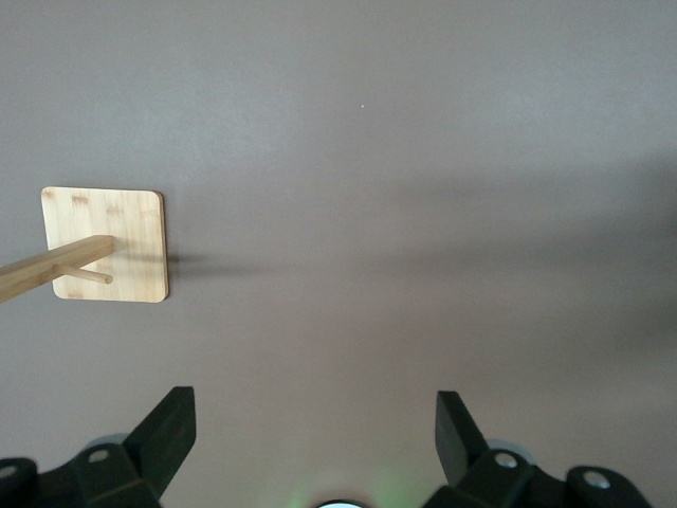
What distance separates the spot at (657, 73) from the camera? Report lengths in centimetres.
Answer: 53.7
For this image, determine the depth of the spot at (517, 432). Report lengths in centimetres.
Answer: 66.6
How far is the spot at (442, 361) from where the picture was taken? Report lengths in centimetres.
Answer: 63.3
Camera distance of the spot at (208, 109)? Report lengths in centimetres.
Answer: 53.7
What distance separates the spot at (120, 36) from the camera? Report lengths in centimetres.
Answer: 51.4
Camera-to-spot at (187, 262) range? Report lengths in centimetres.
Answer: 58.7
